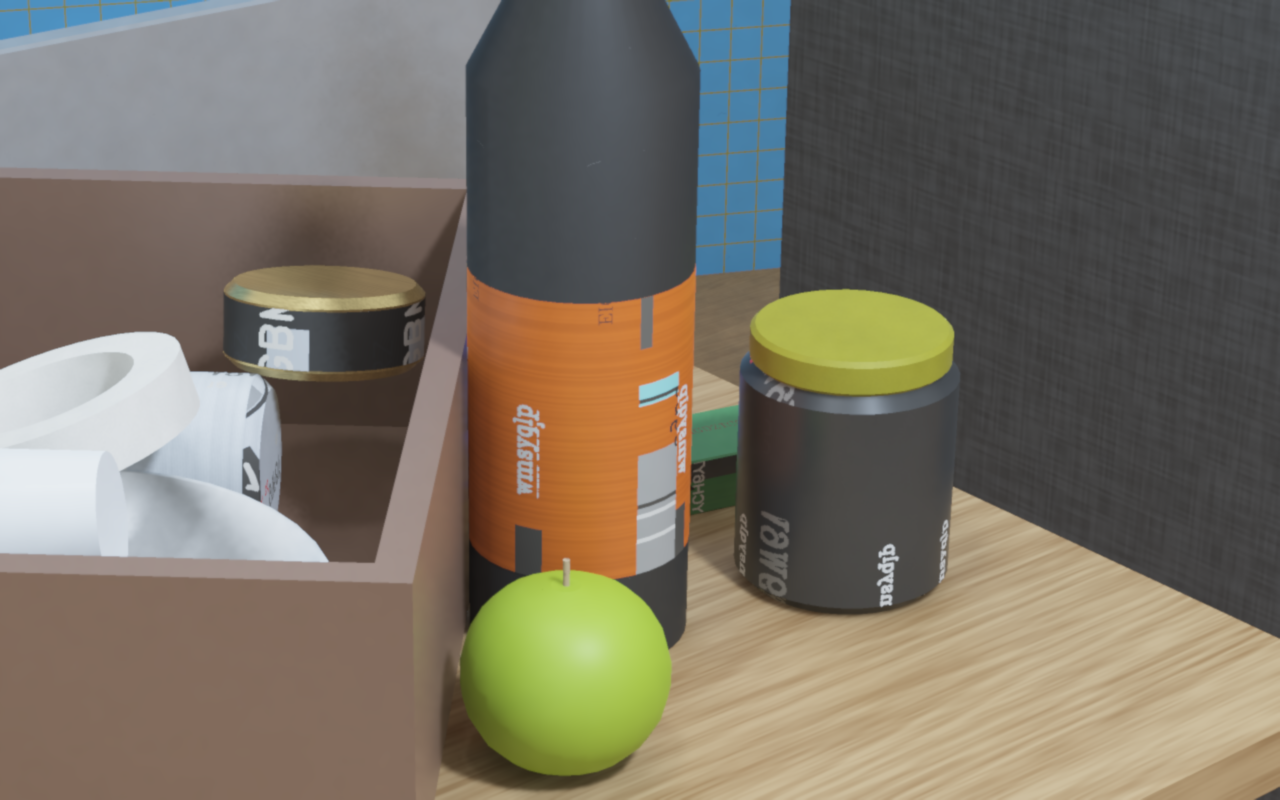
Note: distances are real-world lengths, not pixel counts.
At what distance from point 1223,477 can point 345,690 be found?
2.581 feet

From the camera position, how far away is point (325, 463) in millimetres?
1313

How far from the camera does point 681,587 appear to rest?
116.3 cm

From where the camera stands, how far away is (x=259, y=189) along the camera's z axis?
1307mm

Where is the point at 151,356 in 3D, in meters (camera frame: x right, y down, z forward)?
(-0.189, -0.017, 1.134)

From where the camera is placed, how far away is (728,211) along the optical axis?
385.8 centimetres

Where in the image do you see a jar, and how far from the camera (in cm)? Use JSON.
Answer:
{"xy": [846, 451], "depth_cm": 115.8}

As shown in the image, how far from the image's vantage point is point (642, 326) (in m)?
1.09

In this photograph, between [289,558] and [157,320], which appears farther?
[157,320]

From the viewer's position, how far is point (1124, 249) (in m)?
1.64

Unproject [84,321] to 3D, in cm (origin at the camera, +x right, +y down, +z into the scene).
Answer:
(-25.4, -3.6, 133.5)

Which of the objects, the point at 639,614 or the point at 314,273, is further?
the point at 314,273

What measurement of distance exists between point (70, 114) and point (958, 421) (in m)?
1.63

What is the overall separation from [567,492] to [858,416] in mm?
123

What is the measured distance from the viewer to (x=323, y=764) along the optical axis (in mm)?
978

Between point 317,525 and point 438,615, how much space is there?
0.21m

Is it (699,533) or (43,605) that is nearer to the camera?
(43,605)

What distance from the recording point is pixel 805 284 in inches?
73.31
